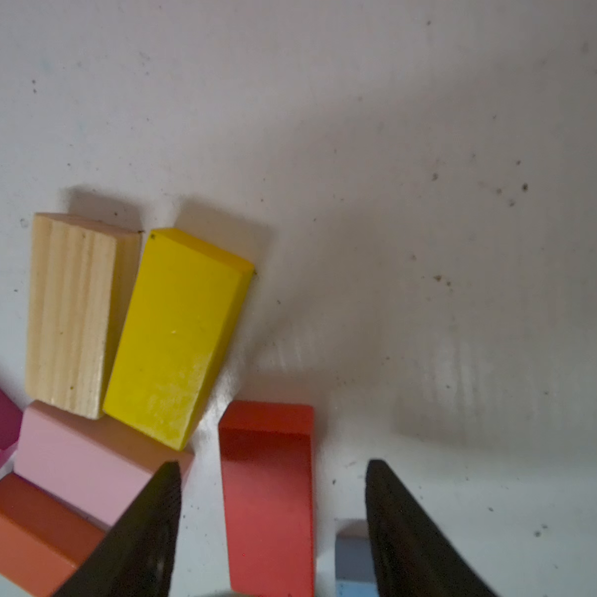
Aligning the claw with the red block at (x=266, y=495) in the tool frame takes 0.1 cm left and 1.9 cm down.
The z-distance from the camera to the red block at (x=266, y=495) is 11.3 cm.
